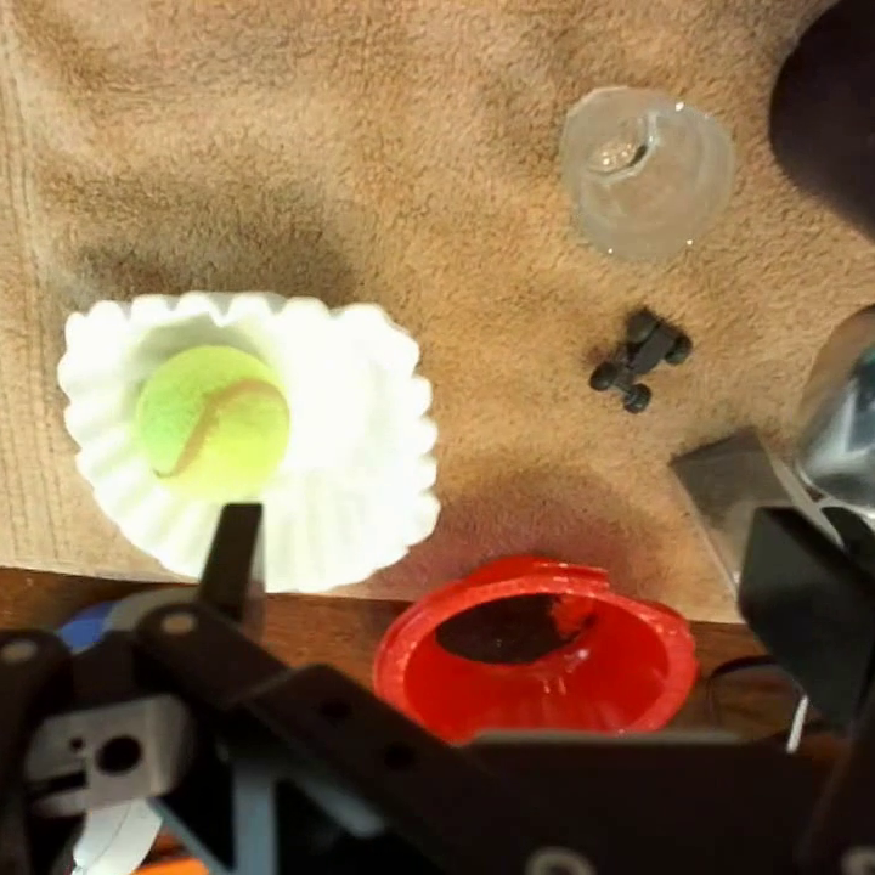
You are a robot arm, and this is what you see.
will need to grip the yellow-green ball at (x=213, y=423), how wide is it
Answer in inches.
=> approx. 2.5 inches
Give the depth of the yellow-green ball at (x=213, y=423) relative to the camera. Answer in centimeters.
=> approx. 34.0 centimeters
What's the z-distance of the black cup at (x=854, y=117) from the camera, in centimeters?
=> approx. 27.6 centimeters
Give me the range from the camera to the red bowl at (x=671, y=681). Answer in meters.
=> approx. 0.419 meters
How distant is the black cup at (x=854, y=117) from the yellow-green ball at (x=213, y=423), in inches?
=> approx. 9.3 inches
